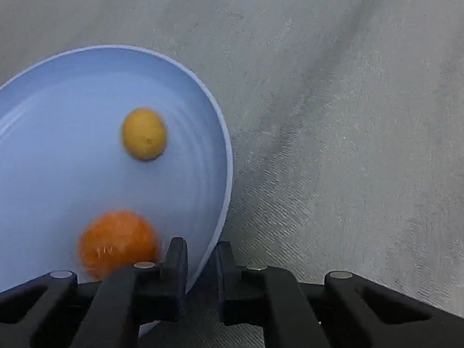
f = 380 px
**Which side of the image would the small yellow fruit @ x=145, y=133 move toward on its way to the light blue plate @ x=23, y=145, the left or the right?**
Left.

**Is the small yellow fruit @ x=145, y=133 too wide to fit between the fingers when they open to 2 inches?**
No.

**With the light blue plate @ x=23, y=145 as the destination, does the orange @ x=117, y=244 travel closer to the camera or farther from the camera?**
Farther.

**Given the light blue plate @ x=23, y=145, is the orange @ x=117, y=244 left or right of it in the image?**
Right.

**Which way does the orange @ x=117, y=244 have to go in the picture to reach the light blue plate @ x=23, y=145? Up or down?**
Up.

